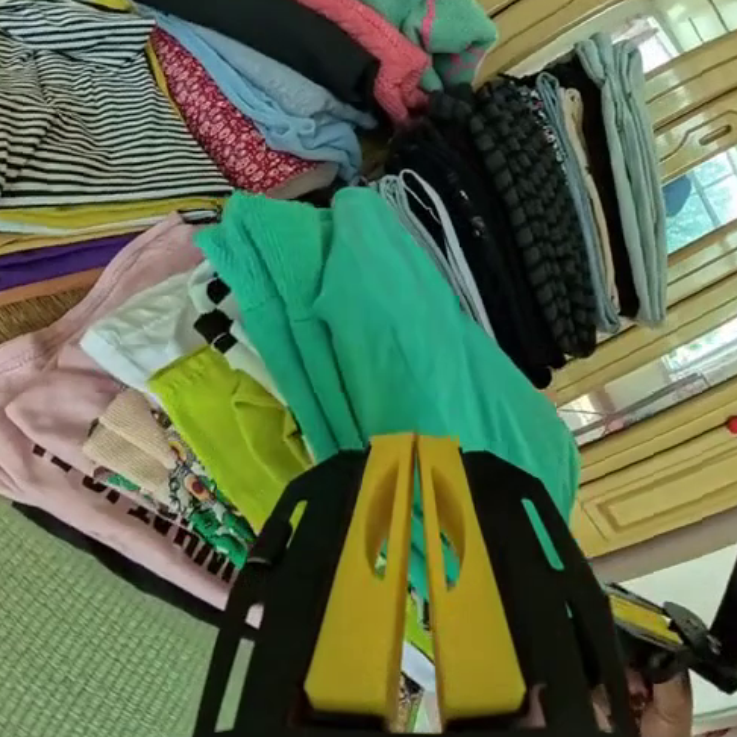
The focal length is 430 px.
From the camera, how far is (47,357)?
26.0 centimetres

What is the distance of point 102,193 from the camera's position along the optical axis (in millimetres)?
310

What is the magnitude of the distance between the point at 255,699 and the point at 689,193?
109.2cm

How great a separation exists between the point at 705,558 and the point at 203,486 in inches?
60.24

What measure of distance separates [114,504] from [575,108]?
615 mm

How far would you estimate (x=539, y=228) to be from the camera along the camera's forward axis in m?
0.47

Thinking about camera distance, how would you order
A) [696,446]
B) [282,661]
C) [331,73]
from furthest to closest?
1. [696,446]
2. [331,73]
3. [282,661]

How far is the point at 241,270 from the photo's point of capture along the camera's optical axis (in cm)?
17.2

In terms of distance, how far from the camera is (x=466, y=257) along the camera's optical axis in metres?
0.51

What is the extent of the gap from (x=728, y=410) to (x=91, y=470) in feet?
4.02

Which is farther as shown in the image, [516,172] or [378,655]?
[516,172]

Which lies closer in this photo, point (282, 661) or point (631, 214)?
point (282, 661)

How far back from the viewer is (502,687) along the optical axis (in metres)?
0.05

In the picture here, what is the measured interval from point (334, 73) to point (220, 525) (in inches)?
19.23

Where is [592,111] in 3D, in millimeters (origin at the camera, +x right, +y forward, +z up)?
(273, 463, 349)

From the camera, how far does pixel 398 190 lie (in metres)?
0.50

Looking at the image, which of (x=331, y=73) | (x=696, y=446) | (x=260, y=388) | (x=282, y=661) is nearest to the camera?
(x=282, y=661)

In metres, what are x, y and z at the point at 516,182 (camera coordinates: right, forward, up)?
(0.165, 0.464, 0.223)

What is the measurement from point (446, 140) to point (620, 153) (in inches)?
8.46

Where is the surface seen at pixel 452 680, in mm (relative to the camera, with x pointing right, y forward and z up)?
(13, 55, -49)

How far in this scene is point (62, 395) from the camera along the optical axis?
0.798ft

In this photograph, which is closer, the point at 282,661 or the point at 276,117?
the point at 282,661

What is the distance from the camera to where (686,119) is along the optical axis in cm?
67.0
